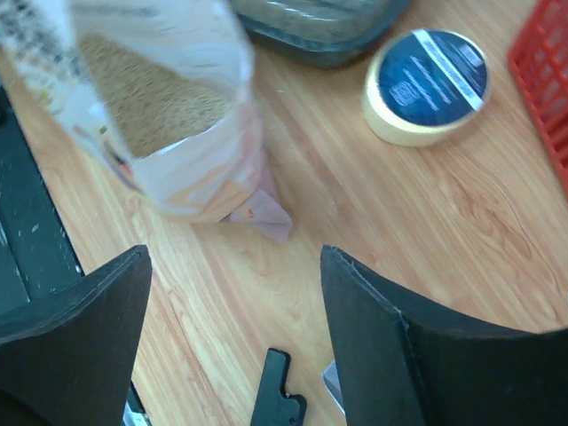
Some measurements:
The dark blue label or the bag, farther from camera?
The farther one is the dark blue label.
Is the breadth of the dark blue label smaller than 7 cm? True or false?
false
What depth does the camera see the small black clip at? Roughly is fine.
That's 33 cm.
